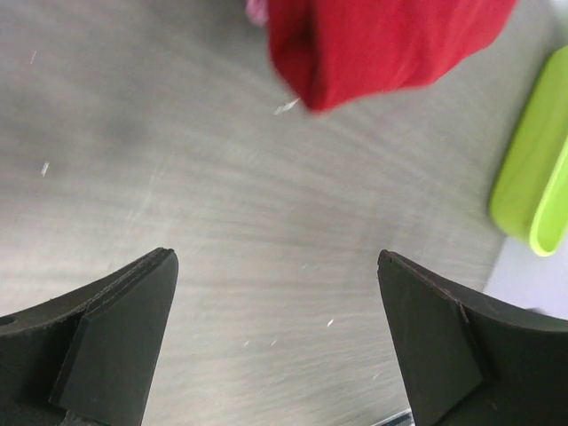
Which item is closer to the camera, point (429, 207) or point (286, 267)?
point (286, 267)

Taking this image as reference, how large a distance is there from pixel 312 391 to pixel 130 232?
302 mm

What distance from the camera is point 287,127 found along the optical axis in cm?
26.5

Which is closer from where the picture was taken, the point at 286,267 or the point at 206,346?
the point at 206,346

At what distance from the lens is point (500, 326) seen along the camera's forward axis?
0.07 meters

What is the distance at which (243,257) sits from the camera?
0.903 ft

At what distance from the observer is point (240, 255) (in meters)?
0.27

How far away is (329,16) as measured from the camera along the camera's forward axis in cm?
13.4

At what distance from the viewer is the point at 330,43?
0.449 ft

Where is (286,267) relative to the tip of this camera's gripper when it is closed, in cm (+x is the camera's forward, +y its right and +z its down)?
(16.2, 0.5, 2.9)

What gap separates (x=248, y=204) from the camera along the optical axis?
0.862ft

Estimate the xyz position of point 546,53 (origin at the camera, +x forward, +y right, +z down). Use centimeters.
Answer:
(56.7, 43.0, -26.5)

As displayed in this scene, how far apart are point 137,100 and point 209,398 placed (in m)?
0.25

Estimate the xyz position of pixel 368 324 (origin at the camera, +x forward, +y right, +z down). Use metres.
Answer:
(0.442, 0.107, 0.139)

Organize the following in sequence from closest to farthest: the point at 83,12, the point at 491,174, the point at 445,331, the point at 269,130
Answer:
the point at 445,331 < the point at 83,12 < the point at 269,130 < the point at 491,174

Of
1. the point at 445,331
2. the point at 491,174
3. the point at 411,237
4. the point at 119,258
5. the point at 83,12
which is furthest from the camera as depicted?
the point at 491,174

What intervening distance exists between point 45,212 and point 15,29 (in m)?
0.09

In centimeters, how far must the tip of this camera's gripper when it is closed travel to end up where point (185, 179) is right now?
10.5

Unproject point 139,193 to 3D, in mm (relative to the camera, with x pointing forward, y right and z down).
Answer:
(208, -87, -13)

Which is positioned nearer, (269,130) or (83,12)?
(83,12)

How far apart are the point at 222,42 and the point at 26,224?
15.0 cm

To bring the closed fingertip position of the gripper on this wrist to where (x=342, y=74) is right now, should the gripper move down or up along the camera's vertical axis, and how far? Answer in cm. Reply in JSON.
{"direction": "up", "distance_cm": 7.7}

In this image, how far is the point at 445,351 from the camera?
89 millimetres

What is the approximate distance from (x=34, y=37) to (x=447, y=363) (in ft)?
0.68

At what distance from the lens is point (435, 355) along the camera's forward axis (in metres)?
0.10

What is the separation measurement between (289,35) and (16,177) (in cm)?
14.6

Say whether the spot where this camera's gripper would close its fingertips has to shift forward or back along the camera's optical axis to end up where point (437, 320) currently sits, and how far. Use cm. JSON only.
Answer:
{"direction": "back", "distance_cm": 5.5}
